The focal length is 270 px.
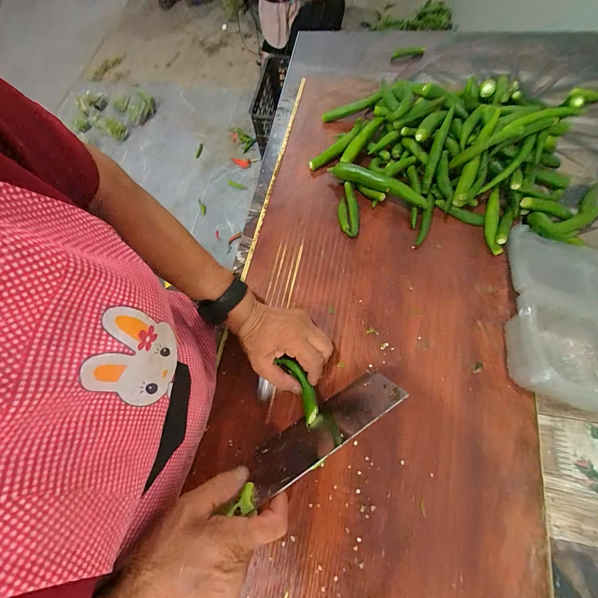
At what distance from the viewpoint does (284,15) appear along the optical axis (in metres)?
1.238

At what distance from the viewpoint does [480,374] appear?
0.339m

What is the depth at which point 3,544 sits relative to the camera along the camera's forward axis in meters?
0.122

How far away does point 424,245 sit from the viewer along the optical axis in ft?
1.382

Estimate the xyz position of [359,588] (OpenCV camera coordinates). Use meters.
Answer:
(0.062, 0.297, 0.278)

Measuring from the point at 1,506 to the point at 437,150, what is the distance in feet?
1.942

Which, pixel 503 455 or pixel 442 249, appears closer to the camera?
pixel 503 455

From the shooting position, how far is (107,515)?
0.166 m

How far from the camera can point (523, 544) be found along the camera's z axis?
278 millimetres

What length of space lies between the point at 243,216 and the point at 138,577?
4.327 ft

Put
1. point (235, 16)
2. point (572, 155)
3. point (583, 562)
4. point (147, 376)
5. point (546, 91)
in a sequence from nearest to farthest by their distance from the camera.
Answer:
point (147, 376), point (583, 562), point (572, 155), point (546, 91), point (235, 16)

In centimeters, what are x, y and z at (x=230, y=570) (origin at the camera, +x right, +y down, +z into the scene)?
(-5.1, 20.3, 20.3)

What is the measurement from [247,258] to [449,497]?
40.1cm

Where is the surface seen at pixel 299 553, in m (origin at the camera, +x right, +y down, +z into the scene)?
(0.001, 0.273, 0.290)

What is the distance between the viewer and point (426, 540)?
28.6 centimetres

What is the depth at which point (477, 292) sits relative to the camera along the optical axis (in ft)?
1.274

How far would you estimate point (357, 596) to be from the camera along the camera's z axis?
0.276 meters

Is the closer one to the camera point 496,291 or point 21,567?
point 21,567

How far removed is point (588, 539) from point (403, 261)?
14.52 inches

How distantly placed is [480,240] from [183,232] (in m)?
0.426

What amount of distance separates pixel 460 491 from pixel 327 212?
412mm

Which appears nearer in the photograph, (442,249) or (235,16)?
(442,249)

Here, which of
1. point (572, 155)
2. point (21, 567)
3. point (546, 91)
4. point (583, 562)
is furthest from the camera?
point (546, 91)
